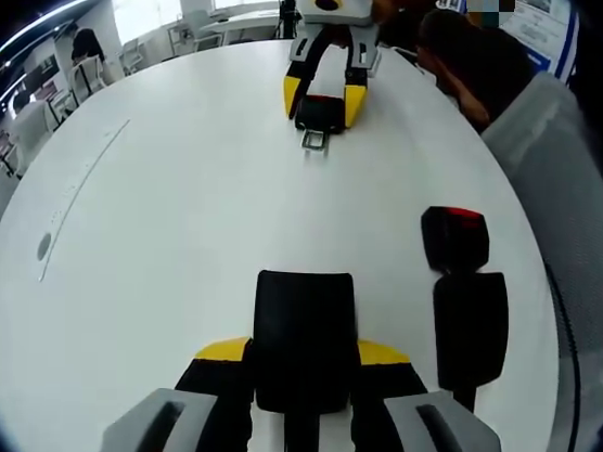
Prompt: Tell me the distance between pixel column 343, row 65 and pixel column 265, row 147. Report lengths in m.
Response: 0.305 metres.

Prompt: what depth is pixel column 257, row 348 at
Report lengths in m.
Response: 0.091 metres.

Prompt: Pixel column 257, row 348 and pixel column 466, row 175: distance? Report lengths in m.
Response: 0.257 metres.

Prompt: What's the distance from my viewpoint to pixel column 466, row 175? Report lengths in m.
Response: 0.202 metres.

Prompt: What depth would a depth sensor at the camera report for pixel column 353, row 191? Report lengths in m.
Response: 0.183 metres.

